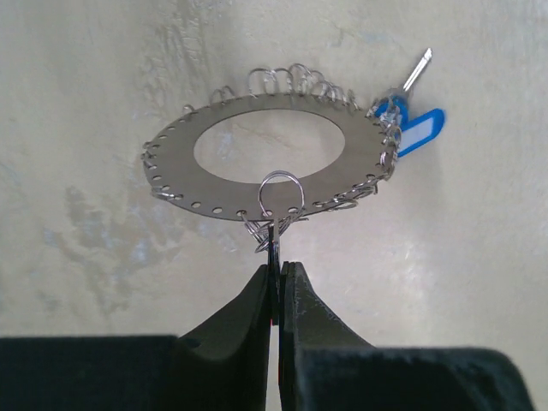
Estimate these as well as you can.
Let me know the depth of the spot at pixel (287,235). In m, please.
0.295
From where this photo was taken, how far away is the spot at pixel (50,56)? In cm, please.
32.5
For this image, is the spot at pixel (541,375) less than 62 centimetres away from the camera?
Yes.
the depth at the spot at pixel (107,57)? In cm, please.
30.9
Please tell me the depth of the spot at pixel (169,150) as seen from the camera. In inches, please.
7.8
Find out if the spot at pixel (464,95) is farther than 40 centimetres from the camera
No.
